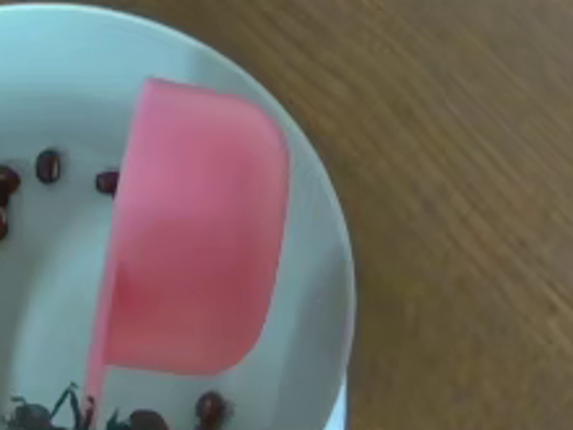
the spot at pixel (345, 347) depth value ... 16.0 cm
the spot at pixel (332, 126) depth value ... 28.7 cm
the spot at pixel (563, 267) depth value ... 28.3 cm
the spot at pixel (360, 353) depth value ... 25.6 cm
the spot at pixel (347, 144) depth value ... 28.5 cm
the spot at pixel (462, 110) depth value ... 30.1 cm
